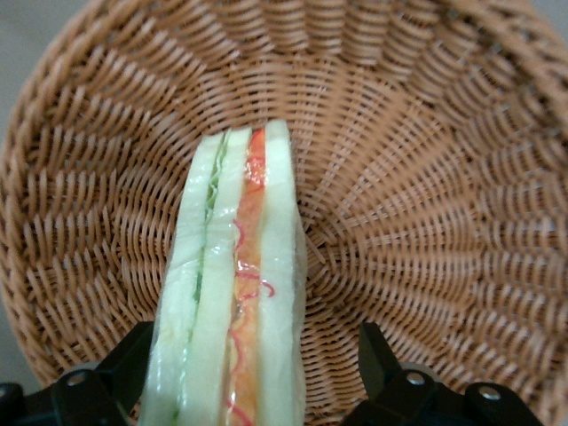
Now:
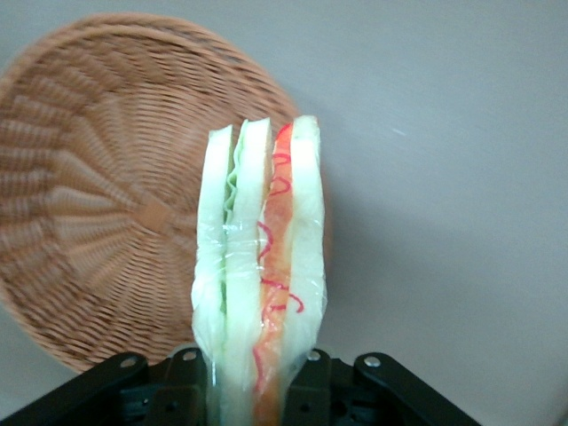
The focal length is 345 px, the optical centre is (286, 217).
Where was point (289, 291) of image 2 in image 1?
moved
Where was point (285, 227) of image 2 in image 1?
moved
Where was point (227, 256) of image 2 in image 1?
moved
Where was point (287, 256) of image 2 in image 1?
moved
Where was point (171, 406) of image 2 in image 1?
on the gripper
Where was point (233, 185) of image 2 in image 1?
moved
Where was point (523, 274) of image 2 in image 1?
out of view
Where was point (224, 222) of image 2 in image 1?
moved
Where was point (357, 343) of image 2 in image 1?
out of view
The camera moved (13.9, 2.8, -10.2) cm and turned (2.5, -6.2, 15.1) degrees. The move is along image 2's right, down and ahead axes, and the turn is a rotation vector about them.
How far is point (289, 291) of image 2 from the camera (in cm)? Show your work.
Same point in image 1: it moved, so can't triangulate
Depth ≈ 11.7 cm
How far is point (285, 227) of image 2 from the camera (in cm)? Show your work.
Same point in image 1: it moved, so can't triangulate
Depth ≈ 12.6 cm
